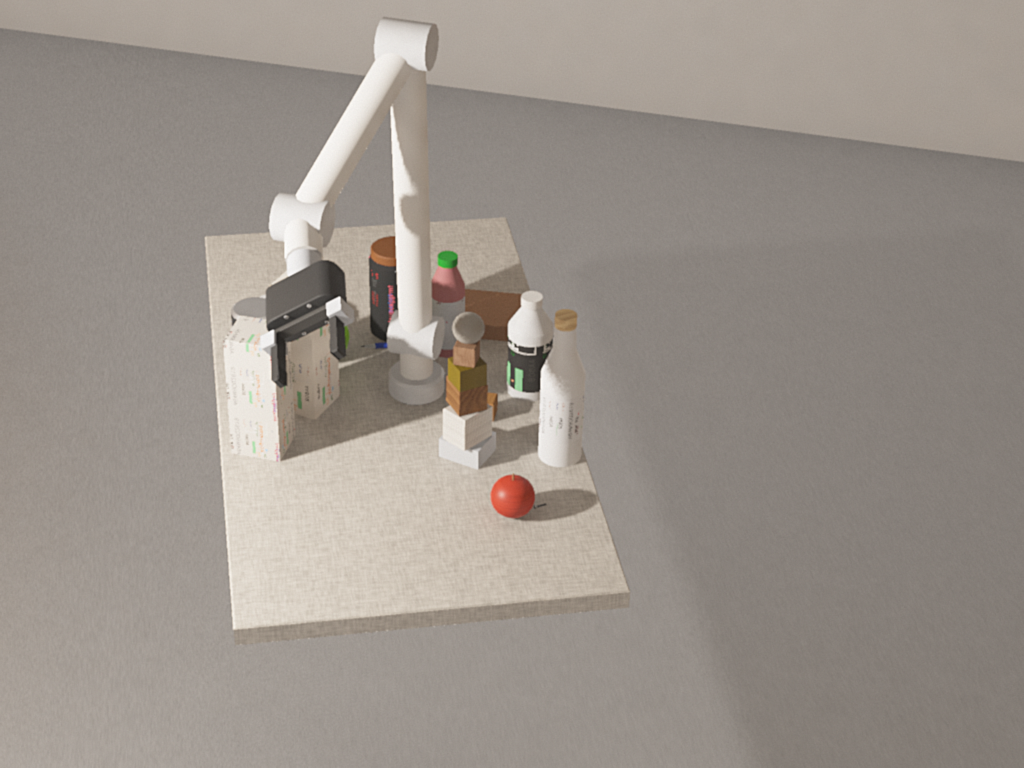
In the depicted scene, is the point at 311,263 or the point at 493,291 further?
the point at 493,291

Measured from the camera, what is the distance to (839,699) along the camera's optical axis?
10.683 feet

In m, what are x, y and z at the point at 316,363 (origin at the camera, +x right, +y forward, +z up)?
(-0.274, 2.704, 0.029)

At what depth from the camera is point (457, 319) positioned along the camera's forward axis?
2562 mm

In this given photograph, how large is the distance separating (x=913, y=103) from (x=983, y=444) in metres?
1.29

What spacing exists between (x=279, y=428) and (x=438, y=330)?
0.28 metres

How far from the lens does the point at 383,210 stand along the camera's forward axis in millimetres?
4598

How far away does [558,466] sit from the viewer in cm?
267.1

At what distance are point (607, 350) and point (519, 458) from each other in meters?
1.46

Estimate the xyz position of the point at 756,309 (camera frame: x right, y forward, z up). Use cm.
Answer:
(54.2, 426.9, 16.5)

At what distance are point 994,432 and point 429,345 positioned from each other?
1.61 metres

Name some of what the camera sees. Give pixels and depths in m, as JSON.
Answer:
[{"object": "cube", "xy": [466, 354], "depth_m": 2.575}, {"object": "bottle", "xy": [528, 347], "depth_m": 2.747}]

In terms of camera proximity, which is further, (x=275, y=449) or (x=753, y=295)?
(x=753, y=295)

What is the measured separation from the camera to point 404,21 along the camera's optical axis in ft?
8.07

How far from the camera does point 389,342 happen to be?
2.74m

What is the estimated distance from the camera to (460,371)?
2.58 meters

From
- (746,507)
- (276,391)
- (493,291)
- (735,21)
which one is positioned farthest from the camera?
(735,21)

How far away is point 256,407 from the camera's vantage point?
2.62 metres
